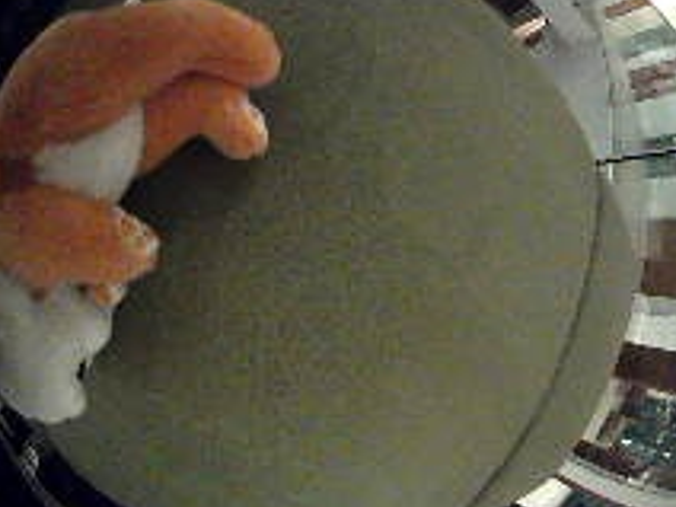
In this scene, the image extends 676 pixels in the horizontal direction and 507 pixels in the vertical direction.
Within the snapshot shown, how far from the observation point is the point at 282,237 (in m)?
0.13

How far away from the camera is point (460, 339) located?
0.17m

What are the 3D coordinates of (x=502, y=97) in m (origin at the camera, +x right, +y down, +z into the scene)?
(0.147, -0.143, 0.158)

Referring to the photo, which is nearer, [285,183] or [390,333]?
[285,183]

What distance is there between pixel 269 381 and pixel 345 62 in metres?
0.20

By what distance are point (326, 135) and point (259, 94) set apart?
4.5 centimetres

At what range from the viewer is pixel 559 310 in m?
0.21

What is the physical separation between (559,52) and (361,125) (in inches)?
214.72

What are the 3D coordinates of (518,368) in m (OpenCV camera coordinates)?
(0.182, 0.128, 0.195)

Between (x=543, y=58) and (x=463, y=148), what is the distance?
540.9cm

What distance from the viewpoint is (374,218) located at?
13.9 cm

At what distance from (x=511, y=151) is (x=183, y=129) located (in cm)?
23.6

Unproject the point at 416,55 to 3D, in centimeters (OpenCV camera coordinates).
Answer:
(5.2, -14.5, 13.4)

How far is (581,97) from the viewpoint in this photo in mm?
1602

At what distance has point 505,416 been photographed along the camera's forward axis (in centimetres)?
20.2

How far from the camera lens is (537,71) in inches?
6.80

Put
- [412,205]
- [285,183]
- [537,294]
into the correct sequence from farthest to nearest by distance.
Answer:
[537,294] > [412,205] > [285,183]

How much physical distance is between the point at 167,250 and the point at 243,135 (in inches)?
2.74

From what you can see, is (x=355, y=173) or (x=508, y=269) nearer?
(x=355, y=173)

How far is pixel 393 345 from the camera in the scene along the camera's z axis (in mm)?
151

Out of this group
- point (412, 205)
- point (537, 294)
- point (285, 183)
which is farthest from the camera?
point (537, 294)

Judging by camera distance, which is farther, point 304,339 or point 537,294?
point 537,294

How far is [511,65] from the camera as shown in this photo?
160mm
